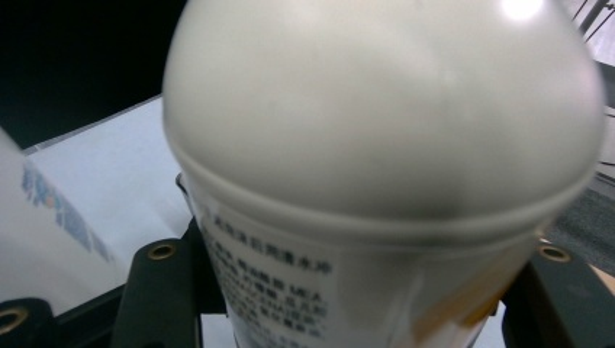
Range to pixel (564, 234)? In meters, please.
1.182
What's the depth to pixel (147, 181)? In meters, please.
0.381
How far is pixel (39, 164) to pixel (599, 235)? In meters, please.
1.665
Pick the nearer of pixel (89, 228) and pixel (186, 205).
pixel (89, 228)
quick check: pixel (128, 239) or pixel (39, 164) closer to cam?
pixel (128, 239)
